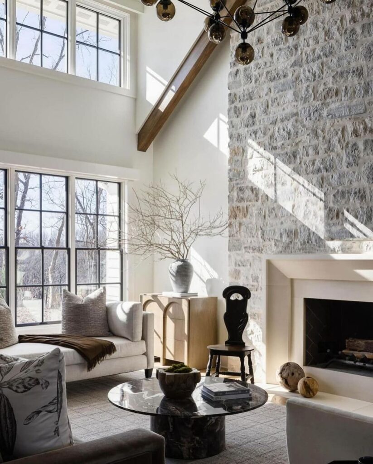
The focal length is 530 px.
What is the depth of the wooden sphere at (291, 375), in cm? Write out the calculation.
Opposite edges: (297, 363), (284, 388)
Physical size ≈ 25.7 cm
Apparent size = √((297 − 284)² + (388 − 363)²) = 28 px
Distance = focal length × physical size ÷ apparent size = 530 × 25.7 ÷ 28 = 486.5 cm
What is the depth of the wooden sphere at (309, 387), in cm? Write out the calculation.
Opposite edges: (308, 376), (308, 398)
Physical size ≈ 19.4 cm
Apparent size = 398 − 376 = 22 px
Distance = focal length × physical size ÷ apparent size = 530 × 19.4 ÷ 22 = 467.4 cm
